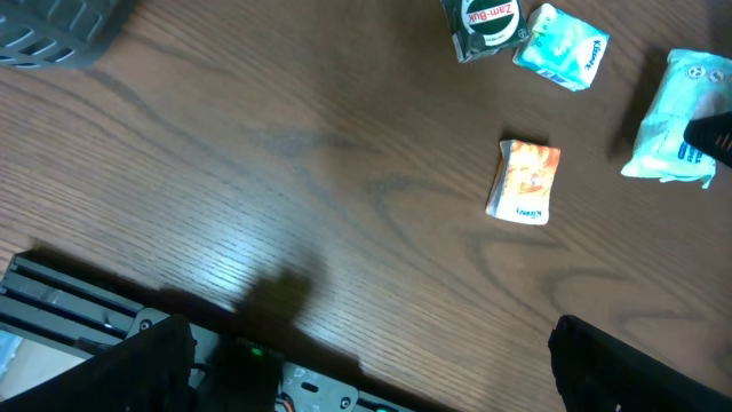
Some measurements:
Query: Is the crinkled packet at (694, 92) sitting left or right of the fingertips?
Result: right
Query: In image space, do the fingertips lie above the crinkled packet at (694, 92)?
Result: no
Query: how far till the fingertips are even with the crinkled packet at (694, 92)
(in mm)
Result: 276
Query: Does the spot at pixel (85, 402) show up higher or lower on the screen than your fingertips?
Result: lower
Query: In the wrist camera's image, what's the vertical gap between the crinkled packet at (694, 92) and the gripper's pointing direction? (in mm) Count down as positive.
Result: -19
